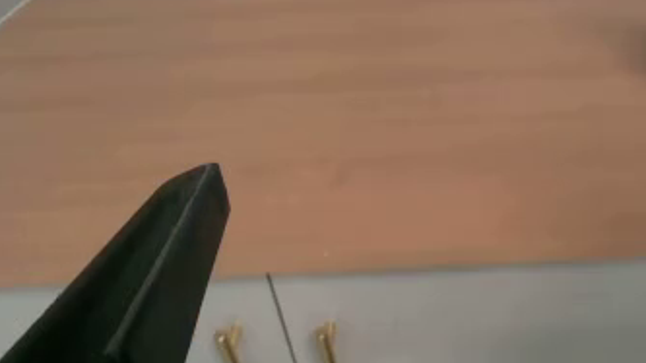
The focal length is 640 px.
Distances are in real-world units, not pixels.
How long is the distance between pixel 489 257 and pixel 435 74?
0.258 metres

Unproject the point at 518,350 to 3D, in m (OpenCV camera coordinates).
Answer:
(0.162, 0.140, 0.500)

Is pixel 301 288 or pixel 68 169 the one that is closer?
pixel 301 288

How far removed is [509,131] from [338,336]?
0.222 metres

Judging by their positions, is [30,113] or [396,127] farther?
[30,113]

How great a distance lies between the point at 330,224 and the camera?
0.459 m

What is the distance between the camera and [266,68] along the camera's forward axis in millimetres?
680

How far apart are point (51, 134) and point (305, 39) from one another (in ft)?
0.914

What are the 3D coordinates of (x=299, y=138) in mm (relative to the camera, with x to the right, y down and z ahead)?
(-18, -36, 559)

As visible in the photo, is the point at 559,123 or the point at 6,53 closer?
the point at 559,123

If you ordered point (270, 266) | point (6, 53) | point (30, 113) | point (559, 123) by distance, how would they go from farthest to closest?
point (6, 53) → point (30, 113) → point (559, 123) → point (270, 266)

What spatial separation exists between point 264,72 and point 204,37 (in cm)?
13.4

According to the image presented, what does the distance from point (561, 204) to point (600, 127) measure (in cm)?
11.5

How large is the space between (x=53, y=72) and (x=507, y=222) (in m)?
0.537

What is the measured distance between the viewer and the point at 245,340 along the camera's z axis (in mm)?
508

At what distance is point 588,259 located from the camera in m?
0.413

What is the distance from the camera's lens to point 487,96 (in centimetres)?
57.7

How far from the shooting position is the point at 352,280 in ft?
1.485

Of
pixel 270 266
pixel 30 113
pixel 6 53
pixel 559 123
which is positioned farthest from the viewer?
pixel 6 53

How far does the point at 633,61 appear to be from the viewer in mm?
599

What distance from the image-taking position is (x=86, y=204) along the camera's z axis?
52.0 centimetres

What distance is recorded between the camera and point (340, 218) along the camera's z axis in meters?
0.461

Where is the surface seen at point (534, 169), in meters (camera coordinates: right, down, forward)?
(0.165, -0.009, 0.476)
